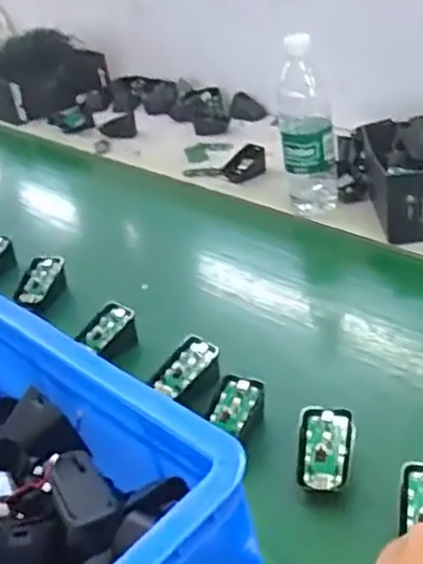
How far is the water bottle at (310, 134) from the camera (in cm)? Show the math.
Edges: (291, 34), (320, 213)
True span: about 23.4 cm
Span in the image = sqrt((320 - 291)^2 + (213 - 34)^2) = 181 px
Focal length: about 680 px
Distance = focal length * true span / span in the image = 680 * 23.4 / 181 = 87.9 cm
